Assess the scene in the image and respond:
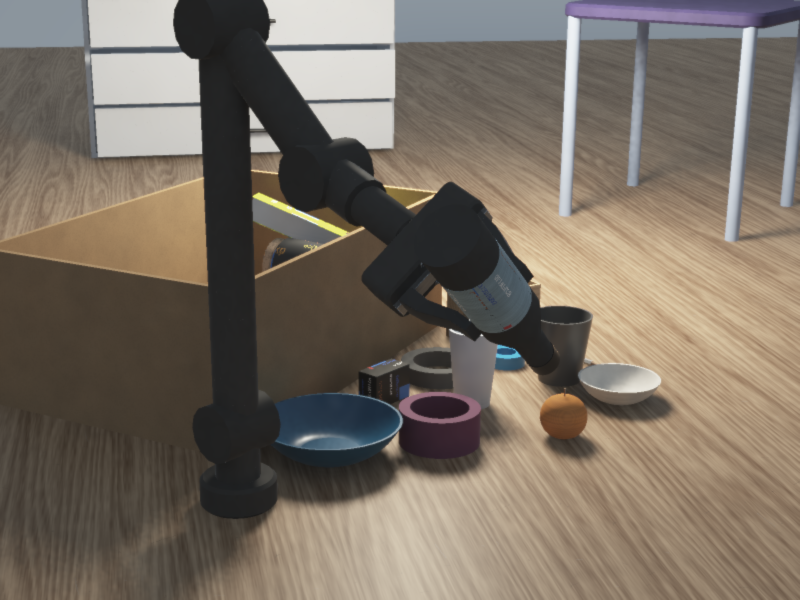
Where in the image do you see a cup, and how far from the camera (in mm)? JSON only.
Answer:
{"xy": [567, 340], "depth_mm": 1765}

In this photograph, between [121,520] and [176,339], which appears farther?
[176,339]

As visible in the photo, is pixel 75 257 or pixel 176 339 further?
pixel 75 257

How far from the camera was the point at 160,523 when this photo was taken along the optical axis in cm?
139.1

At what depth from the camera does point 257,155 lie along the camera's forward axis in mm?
3415

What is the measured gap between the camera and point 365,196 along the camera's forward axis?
1219 millimetres

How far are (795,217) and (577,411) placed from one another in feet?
4.591

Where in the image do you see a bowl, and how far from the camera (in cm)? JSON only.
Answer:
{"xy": [335, 428], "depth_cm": 162.3}

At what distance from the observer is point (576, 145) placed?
11.807 feet

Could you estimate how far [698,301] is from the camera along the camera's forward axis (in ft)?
7.182

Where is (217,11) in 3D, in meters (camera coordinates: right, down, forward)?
(-0.180, -0.284, 1.235)

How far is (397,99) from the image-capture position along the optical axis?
4412 millimetres

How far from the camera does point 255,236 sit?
7.133ft

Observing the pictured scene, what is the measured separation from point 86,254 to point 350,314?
407mm

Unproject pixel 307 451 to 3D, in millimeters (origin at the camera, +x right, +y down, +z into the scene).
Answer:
(-109, 179, 1479)

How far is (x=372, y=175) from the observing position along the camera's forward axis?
1.291 m

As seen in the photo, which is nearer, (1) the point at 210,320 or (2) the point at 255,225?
(1) the point at 210,320

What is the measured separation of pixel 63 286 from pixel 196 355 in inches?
8.34

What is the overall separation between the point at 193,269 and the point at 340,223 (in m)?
0.256
